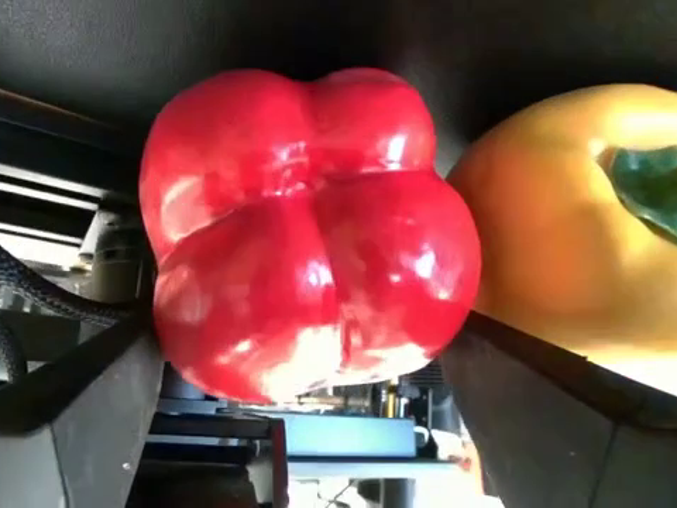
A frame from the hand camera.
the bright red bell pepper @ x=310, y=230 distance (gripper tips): 3.8 cm.
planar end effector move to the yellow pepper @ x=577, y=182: Right by 5.1 cm / up by 3.7 cm.
